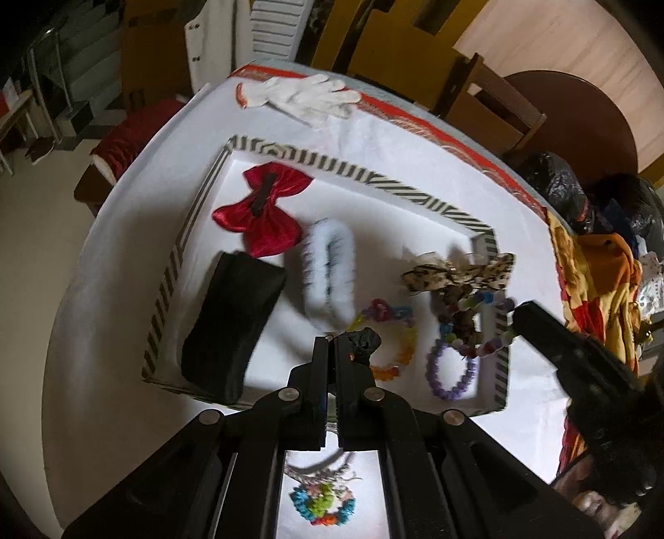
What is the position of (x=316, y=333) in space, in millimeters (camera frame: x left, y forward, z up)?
(14, 206, -46)

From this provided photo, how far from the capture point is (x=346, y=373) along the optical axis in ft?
0.304

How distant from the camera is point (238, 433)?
2.50 inches

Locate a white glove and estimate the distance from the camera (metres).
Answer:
[303,98], 0.302 metres

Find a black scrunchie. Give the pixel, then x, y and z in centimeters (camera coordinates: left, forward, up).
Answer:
[365,342], at (-1.8, 13.4, -3.5)

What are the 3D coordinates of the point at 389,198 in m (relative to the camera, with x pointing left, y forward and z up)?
(-0.063, 0.270, 0.089)

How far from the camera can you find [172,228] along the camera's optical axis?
0.642ft

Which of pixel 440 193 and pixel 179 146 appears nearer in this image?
pixel 179 146

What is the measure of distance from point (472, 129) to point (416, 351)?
867 millimetres

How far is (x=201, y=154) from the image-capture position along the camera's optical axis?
230 millimetres

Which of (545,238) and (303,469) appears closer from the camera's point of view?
(303,469)

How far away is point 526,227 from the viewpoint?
0.406 metres

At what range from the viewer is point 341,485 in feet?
0.542

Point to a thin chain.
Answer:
[313,476]

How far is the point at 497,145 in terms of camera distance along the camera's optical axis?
731 millimetres

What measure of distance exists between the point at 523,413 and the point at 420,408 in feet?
0.694

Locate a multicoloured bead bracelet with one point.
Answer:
(477,328)

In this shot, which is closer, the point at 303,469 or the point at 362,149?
the point at 303,469

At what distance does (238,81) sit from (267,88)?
65mm

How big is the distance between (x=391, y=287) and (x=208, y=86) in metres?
0.425

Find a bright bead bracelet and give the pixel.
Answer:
(324, 506)

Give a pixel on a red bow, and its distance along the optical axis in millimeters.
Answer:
(262, 210), 204 millimeters

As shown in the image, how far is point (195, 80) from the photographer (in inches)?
21.23
